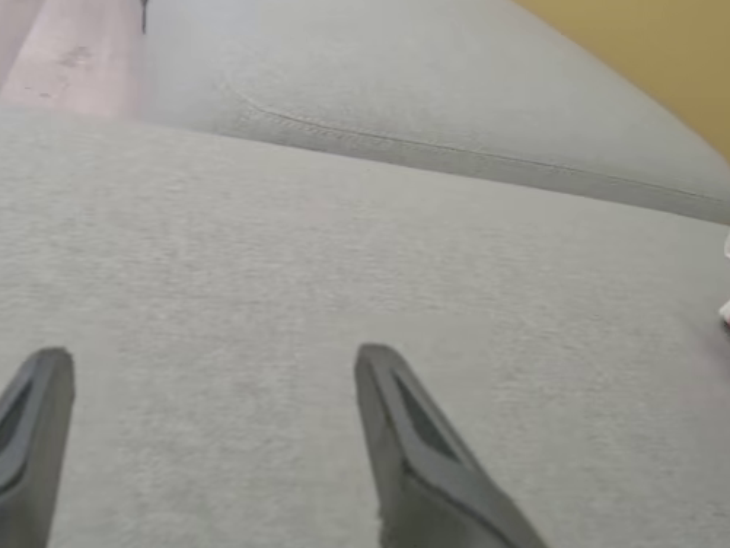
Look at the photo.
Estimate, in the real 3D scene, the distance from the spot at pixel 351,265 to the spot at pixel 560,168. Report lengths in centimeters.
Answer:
40.3 cm
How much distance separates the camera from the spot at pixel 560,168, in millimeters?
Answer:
656 mm
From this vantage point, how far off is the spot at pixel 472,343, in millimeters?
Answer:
278 mm
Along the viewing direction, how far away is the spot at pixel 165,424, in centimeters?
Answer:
19.6 cm
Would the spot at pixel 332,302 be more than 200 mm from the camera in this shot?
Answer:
yes
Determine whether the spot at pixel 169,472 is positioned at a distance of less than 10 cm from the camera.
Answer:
no
